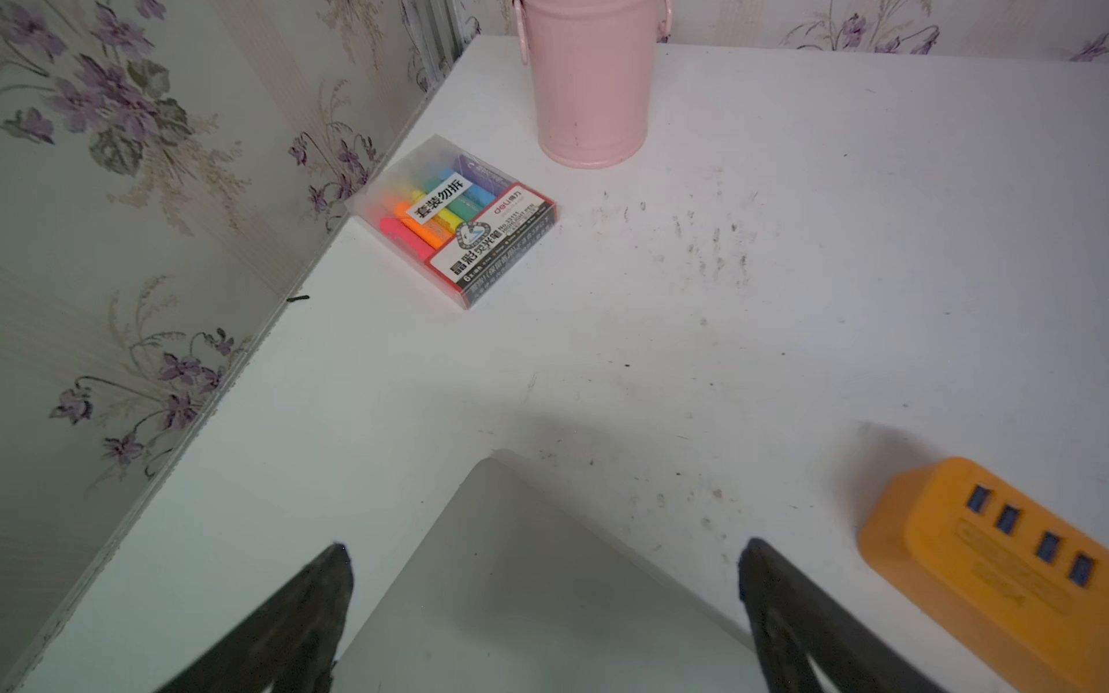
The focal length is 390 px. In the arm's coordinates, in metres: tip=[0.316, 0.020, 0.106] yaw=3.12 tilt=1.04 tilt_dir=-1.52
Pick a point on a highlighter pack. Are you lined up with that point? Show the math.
Highlighter pack: pixel (462, 221)
Going straight down, the gripper lands at: (576, 582)
Gap right in the image ≈ -0.077 m
Gap up in the image ≈ 0.219 m
Image right, in the arm's axes = (cos(yaw), sin(yaw)) = (cos(3.12), sin(3.12)) = (-1.000, 0.022)
Image up, in the arm's axes = (-sin(yaw), cos(yaw)) = (-0.022, -1.000)
Move = gap right * image right + gap up * image up = -0.077 * (-1.000, 0.022) + 0.219 * (-0.022, -1.000) = (0.072, -0.221) m
New position = tip + move = (0.316, 0.020) + (0.072, -0.221) = (0.388, -0.201) m
Distance to move = sqrt(0.072^2 + (-0.221)^2) = 0.232 m
Lined up (within 0.02 m)? 0.232 >= 0.02, so no
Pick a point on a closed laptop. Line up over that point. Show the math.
Closed laptop: pixel (527, 588)
Going straight down, the gripper lands at: (576, 582)
Gap right in the image ≈ -0.022 m
Gap up in the image ≈ -0.002 m
Image right, in the arm's axes = (cos(yaw), sin(yaw)) = (cos(3.12), sin(3.12)) = (-1.000, 0.022)
Image up, in the arm's axes = (-sin(yaw), cos(yaw)) = (-0.022, -1.000)
Move = gap right * image right + gap up * image up = -0.022 * (-1.000, 0.022) + (-0.002) * (-0.022, -1.000) = (0.022, 0.002) m
New position = tip + move = (0.316, 0.020) + (0.022, 0.002) = (0.338, 0.022) m
Distance to move = sqrt(0.022^2 + 0.002^2) = 0.022 m
Lined up before the move (within 0.02 m)? 0.022 >= 0.02, so no
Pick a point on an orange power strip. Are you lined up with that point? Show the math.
Orange power strip: pixel (989, 570)
Going straight down, the gripper lands at: (576, 582)
Gap right in the image ≈ 0.152 m
Gap up in the image ≈ 0.001 m
Image right, in the arm's axes = (cos(yaw), sin(yaw)) = (cos(3.12), sin(3.12)) = (-1.000, 0.022)
Image up, in the arm's axes = (-sin(yaw), cos(yaw)) = (-0.022, -1.000)
Move = gap right * image right + gap up * image up = 0.152 * (-1.000, 0.022) + 0.001 * (-0.022, -1.000) = (-0.152, 0.002) m
New position = tip + move = (0.316, 0.020) + (-0.152, 0.002) = (0.164, 0.022) m
Distance to move = sqrt((-0.152)^2 + 0.002^2) = 0.152 m
Lined up (within 0.02 m)? 0.152 >= 0.02, so no
